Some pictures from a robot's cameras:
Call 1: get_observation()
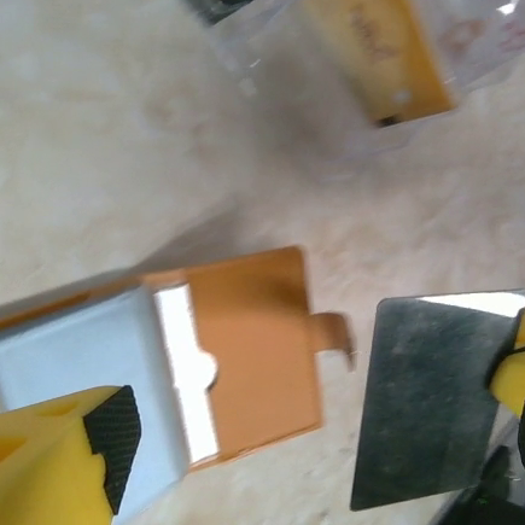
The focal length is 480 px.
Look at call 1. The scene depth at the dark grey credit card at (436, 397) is 158 mm.
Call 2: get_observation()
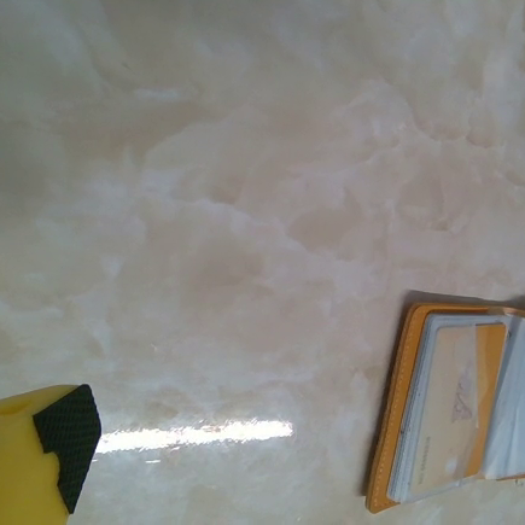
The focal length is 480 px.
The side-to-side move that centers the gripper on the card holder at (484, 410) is 84 mm right.
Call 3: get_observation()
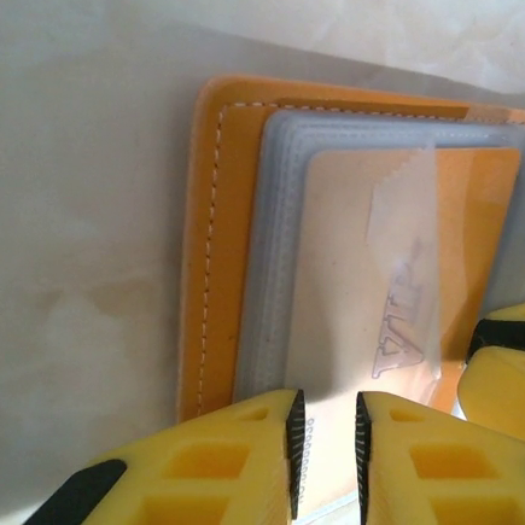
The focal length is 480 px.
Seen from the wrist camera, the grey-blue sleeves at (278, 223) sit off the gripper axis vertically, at 41 mm up.
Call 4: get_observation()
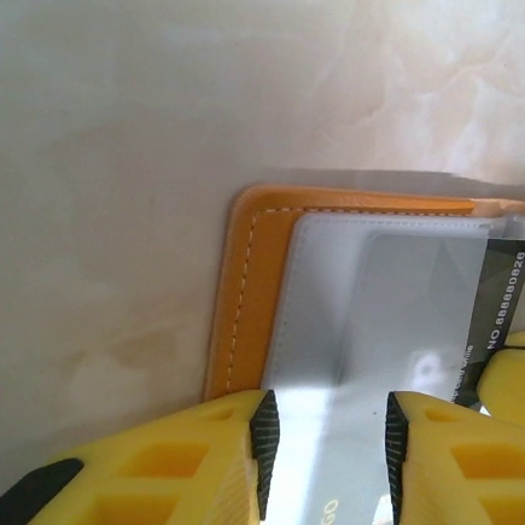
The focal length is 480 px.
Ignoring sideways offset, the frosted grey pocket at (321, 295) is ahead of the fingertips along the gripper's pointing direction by 7 mm.
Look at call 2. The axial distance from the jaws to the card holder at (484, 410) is 120 mm.
